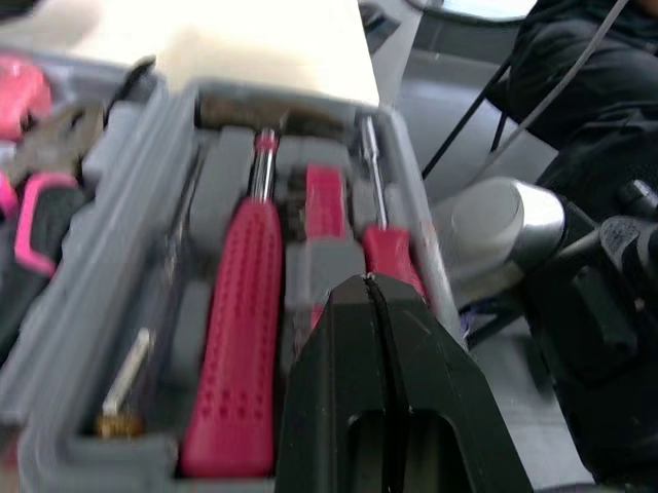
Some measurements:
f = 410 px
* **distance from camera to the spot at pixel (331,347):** 6.5 cm
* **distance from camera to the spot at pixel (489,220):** 30.6 cm
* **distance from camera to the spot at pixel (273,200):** 16.7 cm
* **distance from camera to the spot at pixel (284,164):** 18.0 cm
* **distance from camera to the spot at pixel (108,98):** 19.9 cm
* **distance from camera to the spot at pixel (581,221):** 28.3 cm
